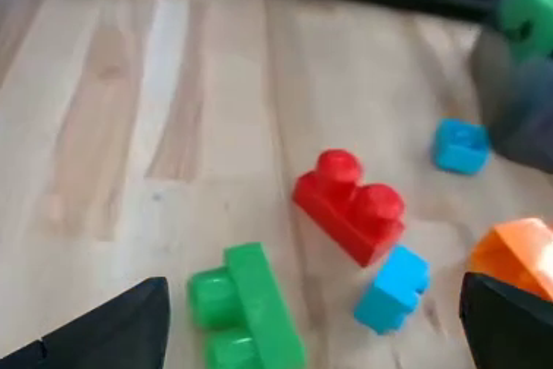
Looking from the camera, on which side of the blue brick at pixel 386,305 would you fail to find the small green brick at pixel 256,355, left or right?
Right
Suppose the small green brick at pixel 256,355 was accidentally set down in the blue brick at pixel 386,305's spot. To return it, should it go right or left in this view?
Left
